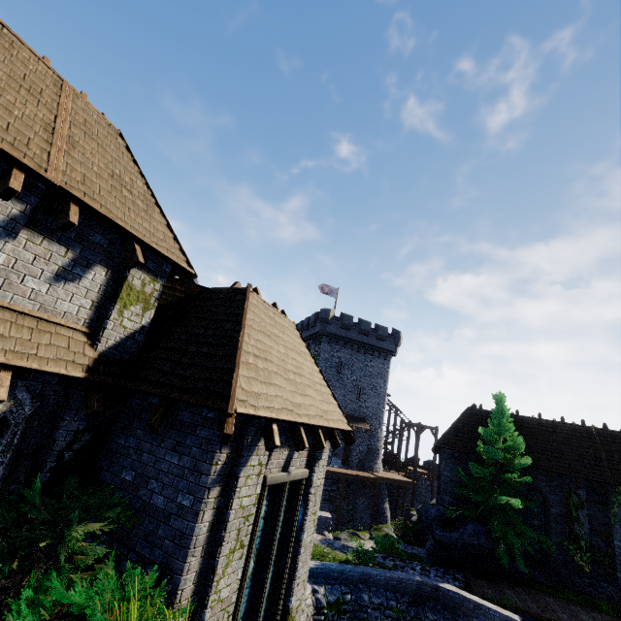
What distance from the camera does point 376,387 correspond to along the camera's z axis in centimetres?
3828

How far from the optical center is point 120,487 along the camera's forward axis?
20.2 ft

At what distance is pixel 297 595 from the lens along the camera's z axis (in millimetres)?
8422

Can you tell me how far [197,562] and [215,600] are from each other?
0.86 metres

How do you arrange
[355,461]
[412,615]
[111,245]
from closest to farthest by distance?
[111,245], [412,615], [355,461]

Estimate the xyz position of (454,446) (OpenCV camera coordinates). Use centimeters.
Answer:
(1001, 947, 2158)

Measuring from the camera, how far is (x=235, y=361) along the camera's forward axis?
6.22 metres

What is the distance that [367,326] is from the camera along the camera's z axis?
38625 mm

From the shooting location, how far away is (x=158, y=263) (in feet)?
24.8

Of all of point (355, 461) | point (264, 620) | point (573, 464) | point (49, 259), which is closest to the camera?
point (49, 259)

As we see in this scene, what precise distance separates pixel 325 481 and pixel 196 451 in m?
31.4

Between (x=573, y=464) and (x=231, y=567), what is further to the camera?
(x=573, y=464)

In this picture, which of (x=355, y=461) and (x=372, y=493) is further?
(x=355, y=461)

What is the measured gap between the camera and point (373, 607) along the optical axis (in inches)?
476

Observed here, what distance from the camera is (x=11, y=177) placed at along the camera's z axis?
4738 millimetres

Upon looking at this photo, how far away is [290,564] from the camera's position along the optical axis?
843 cm

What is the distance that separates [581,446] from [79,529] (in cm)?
2625

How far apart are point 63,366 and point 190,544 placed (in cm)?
384

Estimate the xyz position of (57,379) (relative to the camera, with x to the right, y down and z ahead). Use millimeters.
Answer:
(-4843, 1329, 5949)

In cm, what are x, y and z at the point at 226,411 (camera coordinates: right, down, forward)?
(-141, 170, 521)

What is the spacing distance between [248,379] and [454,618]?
14152 millimetres

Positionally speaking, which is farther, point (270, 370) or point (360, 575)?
point (360, 575)

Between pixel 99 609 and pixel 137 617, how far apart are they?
0.45 m
